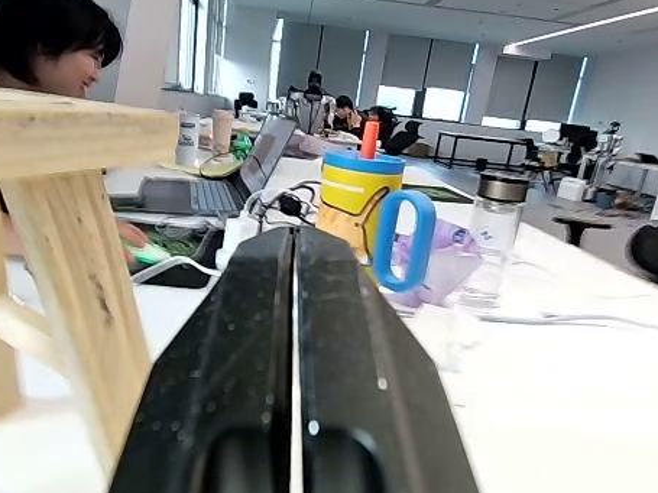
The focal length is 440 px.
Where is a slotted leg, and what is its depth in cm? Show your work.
Pixel: (60, 213)
Endpoints: (51, 329), (133, 301)
Size in the image = √((133 − 51)² + (329 − 301)²) = 87 px
Real size ≈ 3.8 cm
Distance = focal length × real size ÷ size in the image = 440 × 3.8 ÷ 87 = 19.2 cm
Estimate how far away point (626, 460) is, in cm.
35.1
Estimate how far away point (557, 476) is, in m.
0.328
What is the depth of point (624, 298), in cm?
70.3
